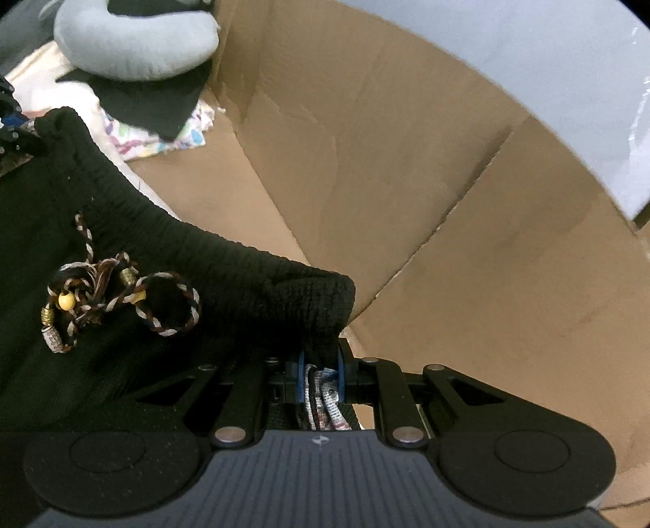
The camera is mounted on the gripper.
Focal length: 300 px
I want to know how far the surface at (348,479) is from the camera. (Unit: millimetres) No need to be exact. Say it as you would aloud. Forty-six millimetres
Compute the depth of the surface at (366,114) in camera coordinates. (Unit: millimetres) No need to be exact. Say it as you would aloud. Two hundred ten millimetres
The surface at (467,243) is how far from the camera? (Unit: millimetres) No need to be exact. Say it as you would aloud. One hundred seventy-one millimetres
the surface at (129,492) vs the surface at (464,40), which is further away The surface at (464,40)
How far apart, point to point, are the surface at (289,169) and the surface at (366,114)? (Unit: millimetres) No need to be exact. Say it as you would aloud. One hundred thirty millimetres
Tell me the distance from the viewpoint to the surface at (150,108). (Unit: millimetres) No need to be exact. Say it as you would aloud. Two hundred eighty-one millimetres
